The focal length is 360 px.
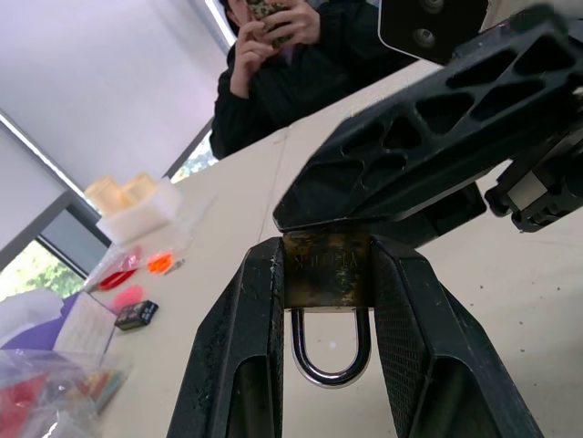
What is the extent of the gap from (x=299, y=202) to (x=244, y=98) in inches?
32.50

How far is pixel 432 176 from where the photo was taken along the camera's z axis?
8.0 cm

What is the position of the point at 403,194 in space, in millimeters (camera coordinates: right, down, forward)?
(27, -6, 86)

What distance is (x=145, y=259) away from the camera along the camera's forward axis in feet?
1.714

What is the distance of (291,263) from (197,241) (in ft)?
1.411

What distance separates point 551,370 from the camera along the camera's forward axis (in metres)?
0.175

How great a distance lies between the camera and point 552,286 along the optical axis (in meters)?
0.206

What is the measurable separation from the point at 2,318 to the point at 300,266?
38.2 centimetres

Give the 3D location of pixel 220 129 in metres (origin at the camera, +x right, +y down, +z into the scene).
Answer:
(-0.179, -0.232, 0.900)

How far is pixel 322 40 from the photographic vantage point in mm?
820

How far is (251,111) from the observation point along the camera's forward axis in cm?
87.6

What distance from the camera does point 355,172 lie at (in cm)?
9.2

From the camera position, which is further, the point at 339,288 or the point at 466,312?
the point at 339,288

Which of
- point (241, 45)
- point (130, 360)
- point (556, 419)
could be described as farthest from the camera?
point (241, 45)

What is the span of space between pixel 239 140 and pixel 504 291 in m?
0.766

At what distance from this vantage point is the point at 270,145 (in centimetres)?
66.2

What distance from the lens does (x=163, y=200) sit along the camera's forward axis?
1.959 feet

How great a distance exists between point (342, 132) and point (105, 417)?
34.0cm

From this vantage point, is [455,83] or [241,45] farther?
[241,45]

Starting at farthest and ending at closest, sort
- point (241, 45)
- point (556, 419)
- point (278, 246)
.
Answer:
point (241, 45) > point (556, 419) > point (278, 246)

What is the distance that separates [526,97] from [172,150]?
1.195 m

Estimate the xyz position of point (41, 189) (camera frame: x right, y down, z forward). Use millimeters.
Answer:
(-566, -73, 799)

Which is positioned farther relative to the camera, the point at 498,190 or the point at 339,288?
the point at 498,190
